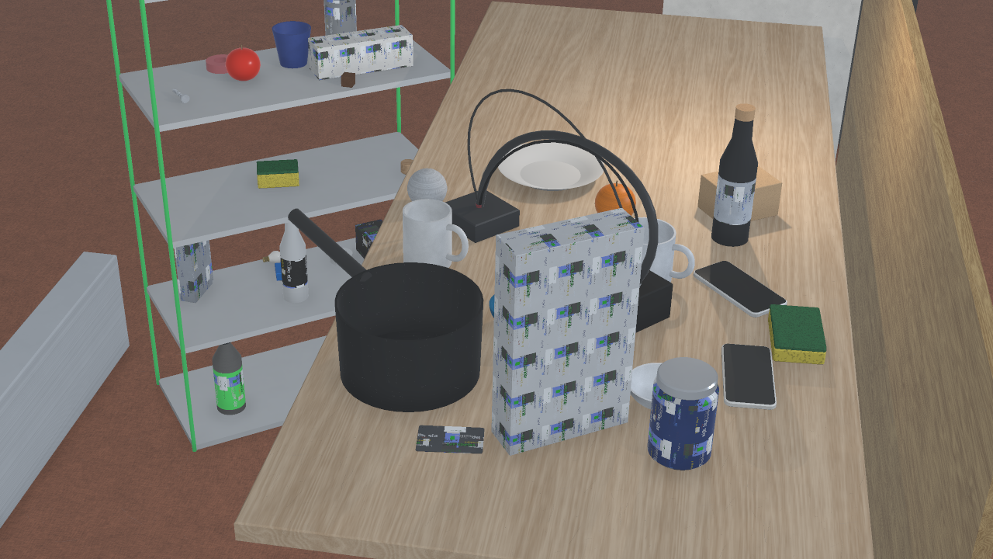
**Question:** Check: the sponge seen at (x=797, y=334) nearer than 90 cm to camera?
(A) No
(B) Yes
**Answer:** A

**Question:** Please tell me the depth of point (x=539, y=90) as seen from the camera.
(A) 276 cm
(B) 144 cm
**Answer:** A

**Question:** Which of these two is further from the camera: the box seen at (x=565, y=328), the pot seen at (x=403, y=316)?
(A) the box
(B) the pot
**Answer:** B

